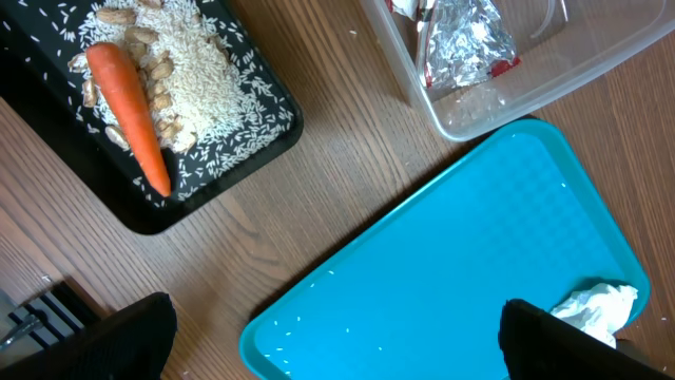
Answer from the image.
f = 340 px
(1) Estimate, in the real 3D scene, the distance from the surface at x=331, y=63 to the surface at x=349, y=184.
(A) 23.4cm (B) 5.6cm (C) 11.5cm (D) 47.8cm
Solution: (C)
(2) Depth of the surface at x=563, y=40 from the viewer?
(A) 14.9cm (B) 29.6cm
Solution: (B)
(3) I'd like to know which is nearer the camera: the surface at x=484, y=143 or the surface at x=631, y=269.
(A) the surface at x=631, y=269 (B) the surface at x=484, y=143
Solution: (B)
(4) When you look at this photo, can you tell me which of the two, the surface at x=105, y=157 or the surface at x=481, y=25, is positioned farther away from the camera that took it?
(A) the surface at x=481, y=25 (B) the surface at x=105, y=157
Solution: (B)
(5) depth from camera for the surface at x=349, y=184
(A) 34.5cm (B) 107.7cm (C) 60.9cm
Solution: (A)
